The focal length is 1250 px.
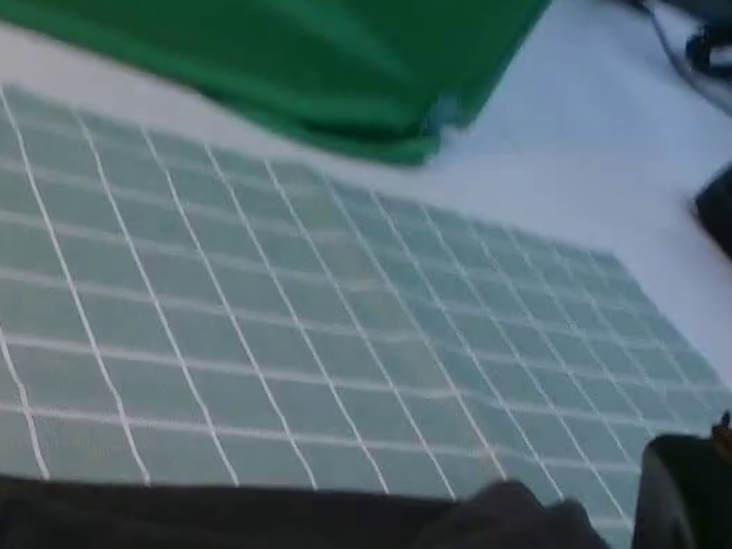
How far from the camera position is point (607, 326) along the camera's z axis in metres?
0.94

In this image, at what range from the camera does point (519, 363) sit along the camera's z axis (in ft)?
2.63

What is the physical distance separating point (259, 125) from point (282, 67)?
0.04m

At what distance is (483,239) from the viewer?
0.92 m

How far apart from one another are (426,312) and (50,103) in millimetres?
261

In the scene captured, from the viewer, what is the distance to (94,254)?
2.003 feet

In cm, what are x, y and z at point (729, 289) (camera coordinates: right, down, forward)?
(33.0, 1.2, 117.3)

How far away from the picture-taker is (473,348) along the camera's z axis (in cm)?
78.2

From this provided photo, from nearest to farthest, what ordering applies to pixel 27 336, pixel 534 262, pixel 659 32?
pixel 27 336, pixel 534 262, pixel 659 32

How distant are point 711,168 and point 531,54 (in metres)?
0.26

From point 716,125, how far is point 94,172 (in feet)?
3.83

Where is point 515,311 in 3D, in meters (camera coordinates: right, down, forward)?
(0.100, 0.025, 0.860)

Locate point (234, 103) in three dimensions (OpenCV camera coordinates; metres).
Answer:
(-0.087, -0.115, 0.829)

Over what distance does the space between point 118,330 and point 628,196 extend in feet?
2.41

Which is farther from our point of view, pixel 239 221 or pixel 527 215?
pixel 527 215

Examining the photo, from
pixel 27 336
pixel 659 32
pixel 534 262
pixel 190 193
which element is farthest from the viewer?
pixel 659 32

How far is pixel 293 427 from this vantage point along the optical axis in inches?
23.88

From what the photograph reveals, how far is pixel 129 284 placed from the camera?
611mm

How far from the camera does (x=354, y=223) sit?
31.84 inches

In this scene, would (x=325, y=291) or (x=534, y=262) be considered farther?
(x=534, y=262)

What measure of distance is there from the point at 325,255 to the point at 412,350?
0.256 feet

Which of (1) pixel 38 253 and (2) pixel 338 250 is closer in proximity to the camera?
(1) pixel 38 253

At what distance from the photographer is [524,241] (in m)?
0.96
